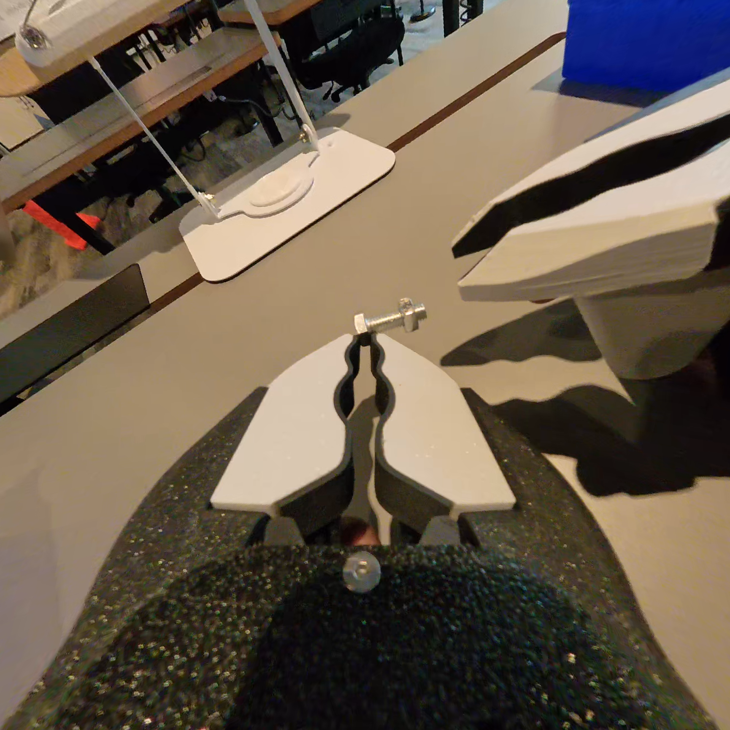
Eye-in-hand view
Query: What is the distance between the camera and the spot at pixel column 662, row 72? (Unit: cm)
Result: 23.7 cm
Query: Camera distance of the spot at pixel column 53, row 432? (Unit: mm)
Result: 245 mm
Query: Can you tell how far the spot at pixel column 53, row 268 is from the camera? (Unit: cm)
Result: 242.0 cm
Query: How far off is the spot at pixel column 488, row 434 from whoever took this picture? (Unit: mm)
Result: 81 mm
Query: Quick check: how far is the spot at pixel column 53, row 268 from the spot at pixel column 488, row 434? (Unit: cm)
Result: 350.5 cm
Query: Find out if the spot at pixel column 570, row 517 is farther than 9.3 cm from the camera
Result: No
